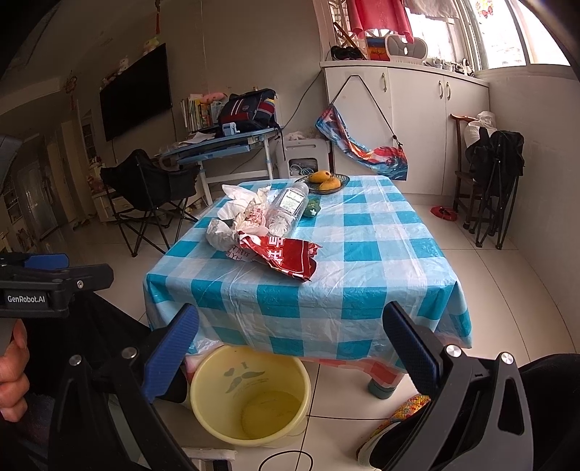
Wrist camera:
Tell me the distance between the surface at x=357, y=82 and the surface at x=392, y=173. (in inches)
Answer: 24.5 inches
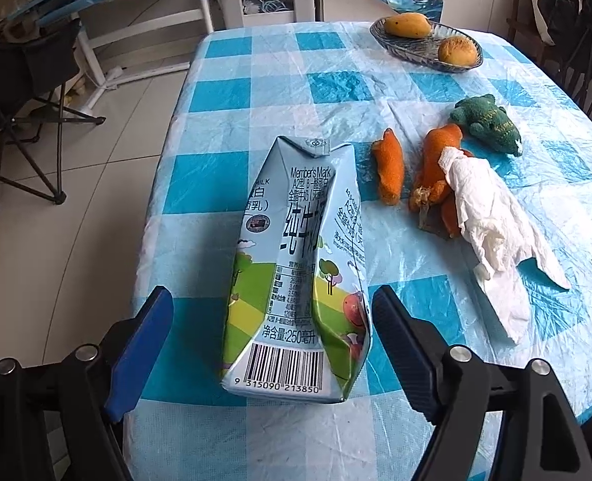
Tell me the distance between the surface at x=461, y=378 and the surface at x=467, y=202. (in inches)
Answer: 4.6 inches
